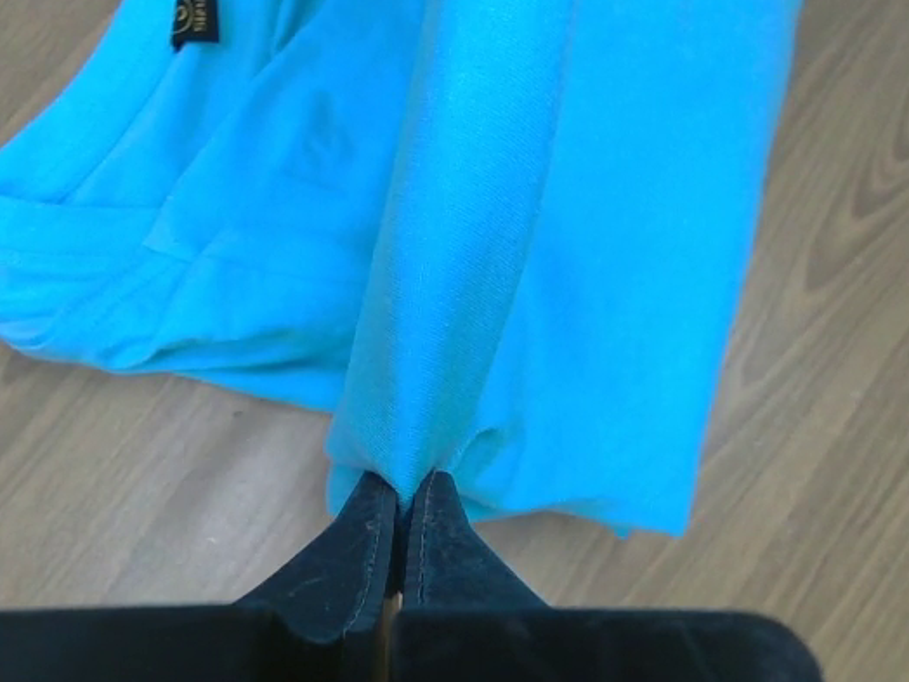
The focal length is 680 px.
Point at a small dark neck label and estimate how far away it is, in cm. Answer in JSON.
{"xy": [196, 6], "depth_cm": 22.0}
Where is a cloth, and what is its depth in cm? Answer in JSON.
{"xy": [540, 344], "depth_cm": 19.3}
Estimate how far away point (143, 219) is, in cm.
22.1
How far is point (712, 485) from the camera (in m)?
0.255
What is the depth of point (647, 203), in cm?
20.4
